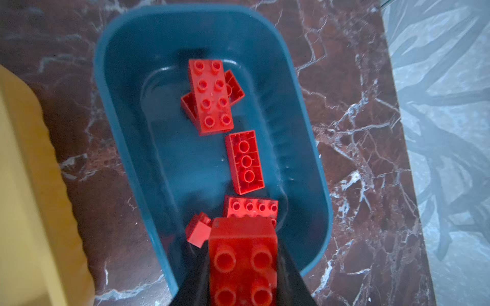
The red lego at column 242, row 150, length end to end?
65 mm.
Grasp planning: width of the red lego at column 242, row 150?
36 mm.
